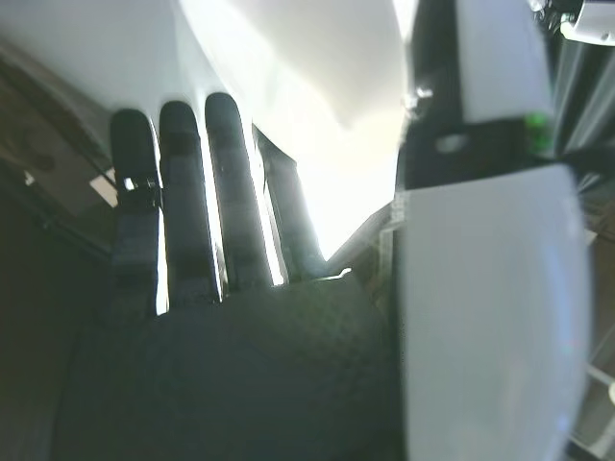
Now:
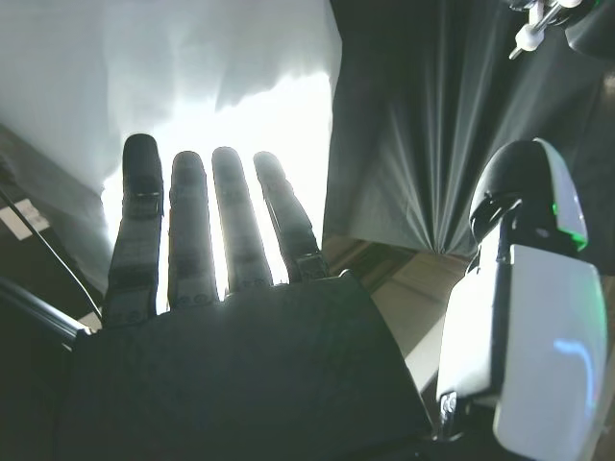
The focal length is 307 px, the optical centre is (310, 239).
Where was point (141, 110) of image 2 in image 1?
[215, 82]
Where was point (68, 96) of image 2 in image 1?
[148, 78]
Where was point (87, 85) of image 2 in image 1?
[164, 64]
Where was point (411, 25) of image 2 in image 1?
out of view
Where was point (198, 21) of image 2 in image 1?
out of view
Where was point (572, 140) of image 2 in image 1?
out of view
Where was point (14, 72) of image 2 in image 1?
[99, 61]
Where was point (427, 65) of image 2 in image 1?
out of view
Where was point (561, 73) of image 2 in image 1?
out of view
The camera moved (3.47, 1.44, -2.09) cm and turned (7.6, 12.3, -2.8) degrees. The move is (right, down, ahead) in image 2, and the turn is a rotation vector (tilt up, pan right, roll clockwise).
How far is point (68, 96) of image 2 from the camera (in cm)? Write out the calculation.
Match in image 1: (148, 78)
Lens distortion: too large to triangulate
Depth by eye ≈ 42.4 cm
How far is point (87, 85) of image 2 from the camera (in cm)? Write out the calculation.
Match in image 1: (164, 64)
Lens distortion: too large to triangulate
Depth by eye ≈ 43.7 cm
